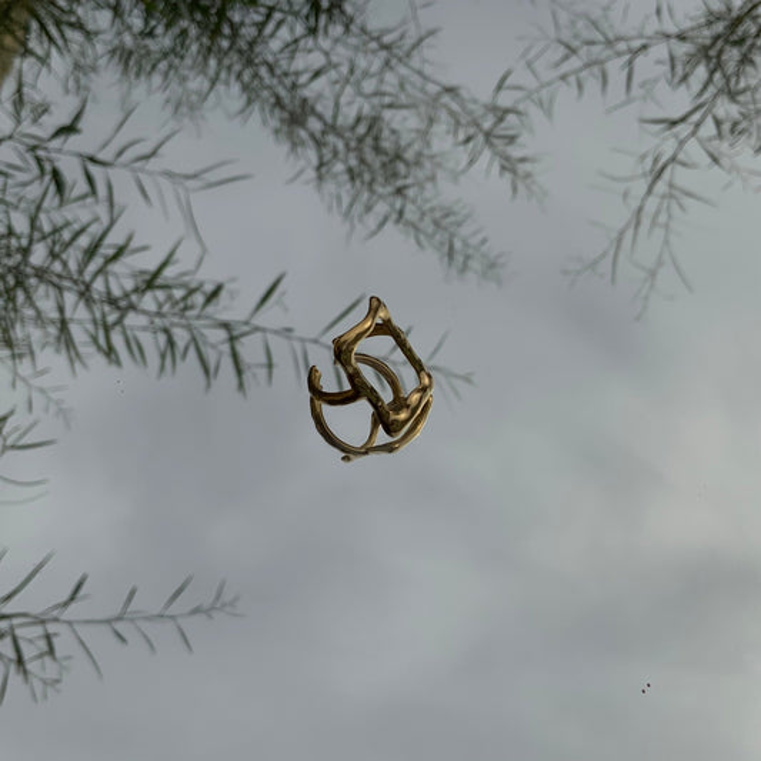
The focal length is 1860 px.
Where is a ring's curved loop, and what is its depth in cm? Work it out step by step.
Pixel: (360, 387)
Opposite edges: (370, 297), (377, 451)
Apparent size = √((377 − 370)² + (451 − 297)²) = 154 px
Actual size ≈ 2.8 cm
Distance from the camera = focal length × actual size / apparent size = 1860 × 2.8 / 154 = 33.8 cm
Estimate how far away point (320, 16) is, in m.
0.411
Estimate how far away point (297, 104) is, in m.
0.438
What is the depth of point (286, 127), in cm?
44.1
